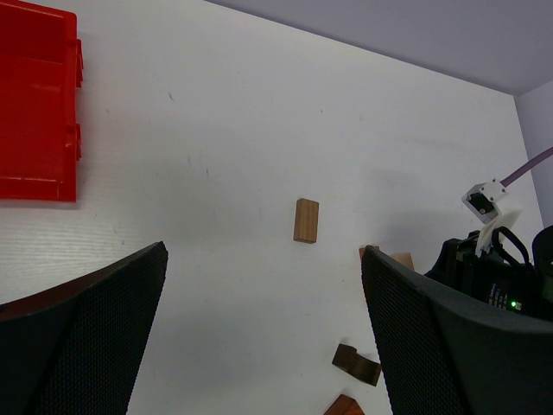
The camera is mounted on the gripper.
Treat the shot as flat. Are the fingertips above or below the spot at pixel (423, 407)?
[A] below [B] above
B
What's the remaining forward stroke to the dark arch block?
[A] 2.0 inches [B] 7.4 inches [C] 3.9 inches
A
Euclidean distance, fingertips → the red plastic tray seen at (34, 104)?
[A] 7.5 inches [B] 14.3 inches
B
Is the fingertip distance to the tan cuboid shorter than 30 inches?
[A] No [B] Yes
B
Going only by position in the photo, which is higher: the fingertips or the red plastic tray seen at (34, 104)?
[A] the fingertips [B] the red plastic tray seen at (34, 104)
B
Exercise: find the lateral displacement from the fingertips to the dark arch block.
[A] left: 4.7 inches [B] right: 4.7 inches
B
